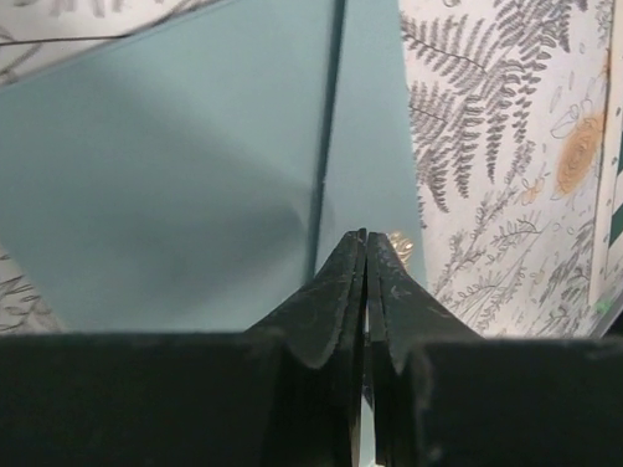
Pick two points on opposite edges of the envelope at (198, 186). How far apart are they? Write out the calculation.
Physical span ≈ 11.2 cm
Edge pixels: (13, 257), (406, 108)
Apparent span = √((406 - 13)² + (257 - 108)²) = 420 px
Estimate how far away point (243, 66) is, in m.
0.13
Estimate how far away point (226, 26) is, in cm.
11.9
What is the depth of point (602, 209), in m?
0.35
